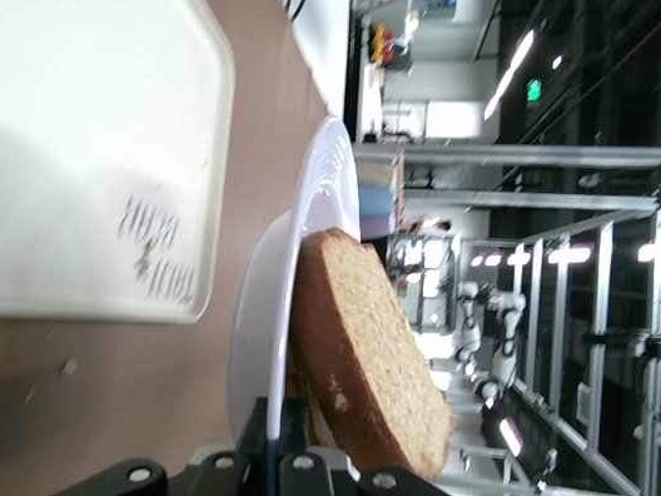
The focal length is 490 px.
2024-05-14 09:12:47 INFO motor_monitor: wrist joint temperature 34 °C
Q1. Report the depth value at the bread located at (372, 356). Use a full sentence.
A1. From the lens, the bread located at (372, 356) is about 17 cm away.

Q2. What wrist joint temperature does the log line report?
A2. The log line reports a wrist joint temperature of 34 °C.

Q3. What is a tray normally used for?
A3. Carrying or serving items

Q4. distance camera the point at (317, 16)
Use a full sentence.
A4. From the lens, the point at (317, 16) is about 99 cm away.

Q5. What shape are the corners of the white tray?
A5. The tray's corners are rounded.

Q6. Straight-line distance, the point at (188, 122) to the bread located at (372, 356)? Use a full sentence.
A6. From the point at (188, 122) to the bread located at (372, 356) it is 32 cm.

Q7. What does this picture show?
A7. A gripper's view, turned sideways, of bread in a pale bowl beside a white tray on a brown table, with robot arms and metal frames in the background.

